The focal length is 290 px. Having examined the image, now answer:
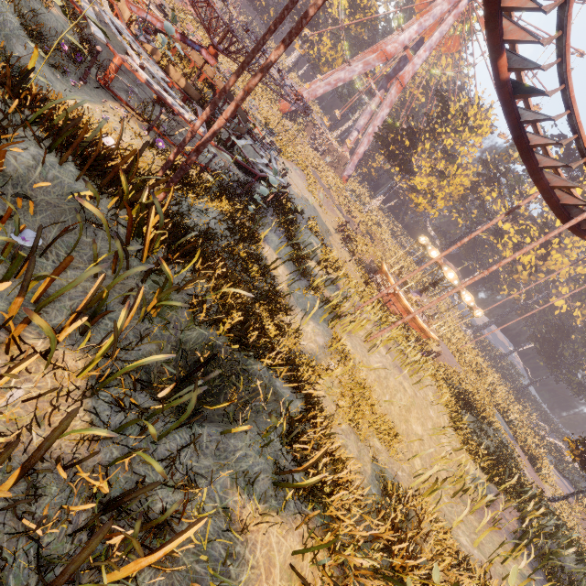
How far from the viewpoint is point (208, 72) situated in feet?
55.1

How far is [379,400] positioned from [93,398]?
9137 mm

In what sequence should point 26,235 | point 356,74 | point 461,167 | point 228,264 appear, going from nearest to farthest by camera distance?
1. point 26,235
2. point 228,264
3. point 461,167
4. point 356,74

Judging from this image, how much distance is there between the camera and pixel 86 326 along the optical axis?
3395 mm

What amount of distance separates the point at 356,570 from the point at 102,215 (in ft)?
18.9

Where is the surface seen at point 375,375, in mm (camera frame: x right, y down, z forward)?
(3257, 3257, 11516)

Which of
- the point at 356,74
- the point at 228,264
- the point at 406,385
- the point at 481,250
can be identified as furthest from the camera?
the point at 481,250

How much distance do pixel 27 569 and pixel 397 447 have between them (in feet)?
33.7

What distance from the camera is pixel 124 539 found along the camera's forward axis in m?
2.65

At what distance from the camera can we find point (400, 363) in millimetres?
14125

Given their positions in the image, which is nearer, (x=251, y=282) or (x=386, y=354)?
(x=251, y=282)

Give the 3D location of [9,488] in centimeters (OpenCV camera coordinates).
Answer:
(-221, 152, 228)

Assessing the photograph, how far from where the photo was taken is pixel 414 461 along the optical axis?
35.1 ft

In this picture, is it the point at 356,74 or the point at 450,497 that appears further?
the point at 356,74

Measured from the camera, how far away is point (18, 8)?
23.1 feet

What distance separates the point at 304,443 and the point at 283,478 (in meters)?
0.62

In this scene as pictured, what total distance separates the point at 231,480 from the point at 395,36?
58834 mm

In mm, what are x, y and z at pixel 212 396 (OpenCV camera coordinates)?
(-1343, 1742, 4910)

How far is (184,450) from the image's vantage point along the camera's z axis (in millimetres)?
3625

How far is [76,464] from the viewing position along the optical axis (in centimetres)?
255

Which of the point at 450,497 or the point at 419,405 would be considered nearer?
the point at 450,497

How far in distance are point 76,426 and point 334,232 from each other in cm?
2208

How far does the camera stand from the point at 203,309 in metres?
4.61
